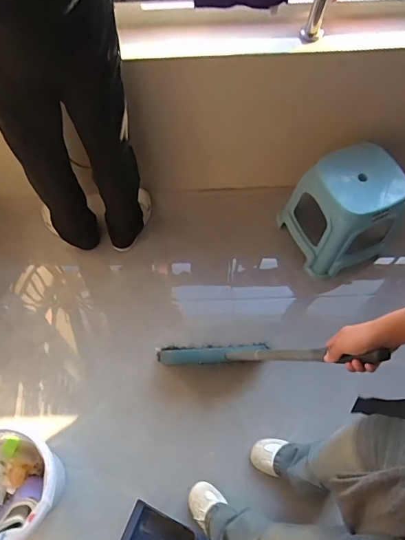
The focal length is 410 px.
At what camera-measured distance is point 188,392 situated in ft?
4.326

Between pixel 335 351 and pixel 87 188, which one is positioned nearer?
pixel 335 351

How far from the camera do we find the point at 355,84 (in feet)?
4.119

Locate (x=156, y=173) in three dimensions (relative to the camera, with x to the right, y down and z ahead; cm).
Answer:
(-17.5, -35.0, 154.1)

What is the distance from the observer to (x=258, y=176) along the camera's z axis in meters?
1.606

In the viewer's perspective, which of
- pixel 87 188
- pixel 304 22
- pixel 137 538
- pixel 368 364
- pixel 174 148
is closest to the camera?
pixel 368 364

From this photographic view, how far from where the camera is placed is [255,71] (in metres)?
1.201

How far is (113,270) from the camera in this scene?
5.881 ft

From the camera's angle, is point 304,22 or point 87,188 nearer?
point 304,22

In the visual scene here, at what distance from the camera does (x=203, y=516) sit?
3.565 feet

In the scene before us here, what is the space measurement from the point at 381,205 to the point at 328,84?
0.376 m

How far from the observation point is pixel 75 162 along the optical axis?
1169mm

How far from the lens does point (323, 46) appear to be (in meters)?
1.229

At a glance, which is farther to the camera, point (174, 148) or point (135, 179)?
point (174, 148)

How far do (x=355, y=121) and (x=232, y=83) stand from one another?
1.397 ft

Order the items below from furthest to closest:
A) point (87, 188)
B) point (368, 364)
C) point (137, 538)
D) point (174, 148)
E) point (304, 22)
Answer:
point (174, 148)
point (87, 188)
point (304, 22)
point (137, 538)
point (368, 364)

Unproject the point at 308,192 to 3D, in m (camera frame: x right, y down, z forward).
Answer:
(0.321, -0.235, 1.329)

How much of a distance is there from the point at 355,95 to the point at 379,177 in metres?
0.249

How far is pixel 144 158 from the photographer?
1482 millimetres

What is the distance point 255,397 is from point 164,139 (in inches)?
35.18

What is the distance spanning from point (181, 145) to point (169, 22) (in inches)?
14.94

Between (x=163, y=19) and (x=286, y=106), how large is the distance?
1.425 ft

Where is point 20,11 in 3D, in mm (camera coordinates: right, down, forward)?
(-339, -473, 778)
